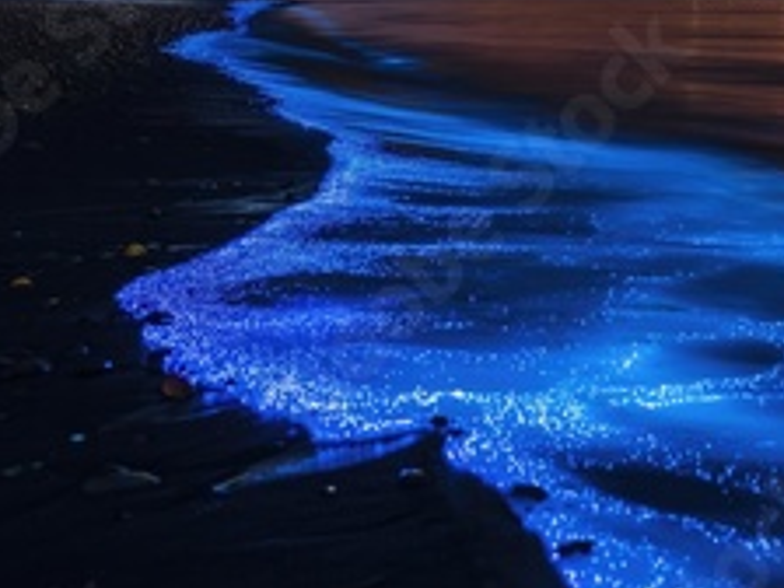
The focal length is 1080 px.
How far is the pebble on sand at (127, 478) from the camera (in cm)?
313.5
